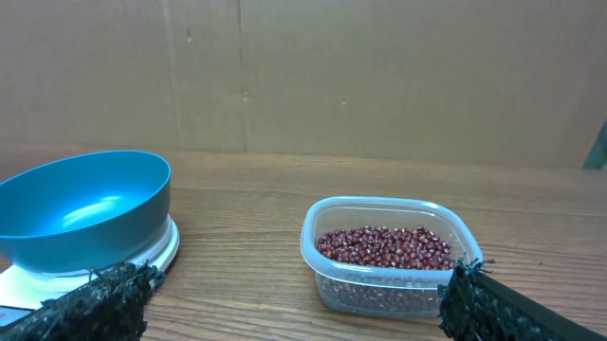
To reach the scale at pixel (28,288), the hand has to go left.
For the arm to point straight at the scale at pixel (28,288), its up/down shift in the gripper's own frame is 15.5 centimeters down.
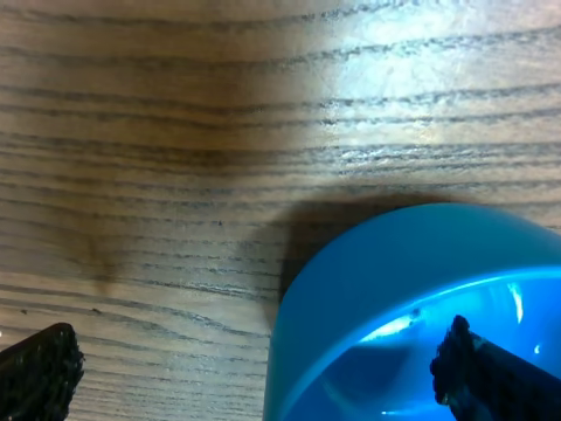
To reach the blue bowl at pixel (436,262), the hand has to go right.
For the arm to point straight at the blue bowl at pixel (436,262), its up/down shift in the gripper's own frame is 3.5 centimeters up.
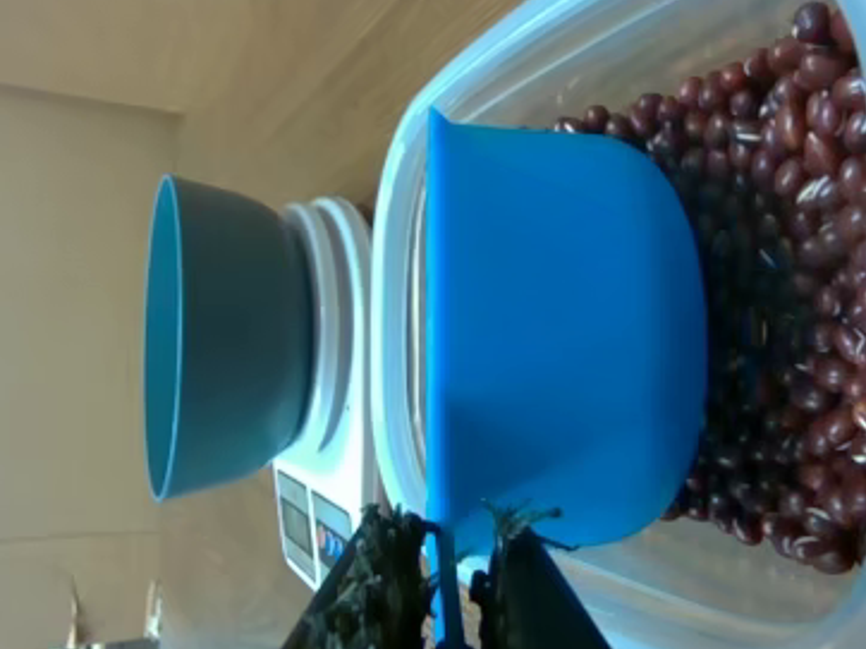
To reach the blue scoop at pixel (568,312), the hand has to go right.
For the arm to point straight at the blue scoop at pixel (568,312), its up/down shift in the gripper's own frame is 1.9 centimeters up.
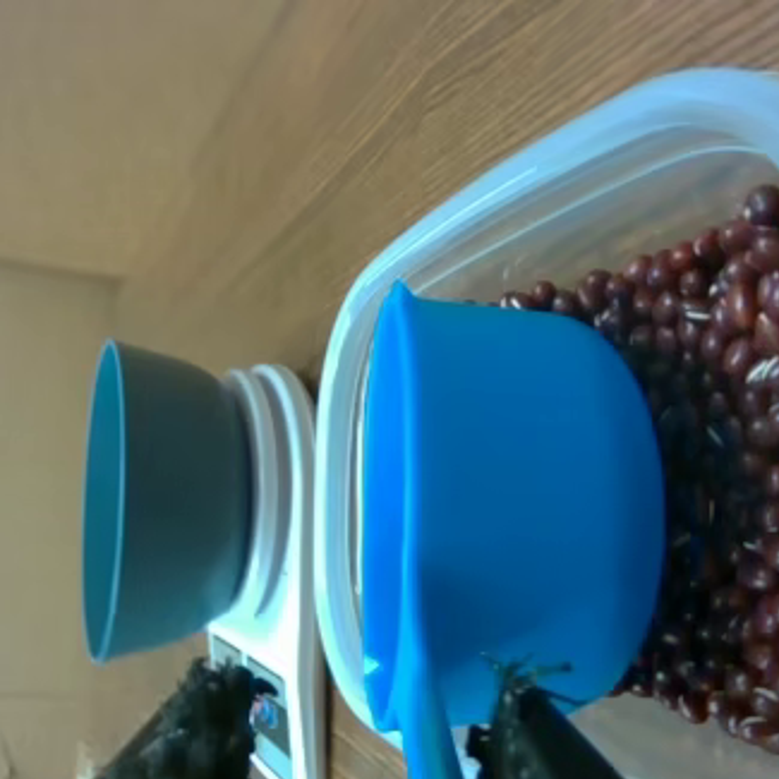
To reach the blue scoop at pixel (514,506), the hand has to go right.
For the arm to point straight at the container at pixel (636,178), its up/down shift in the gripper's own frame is 5.5 centimeters up.
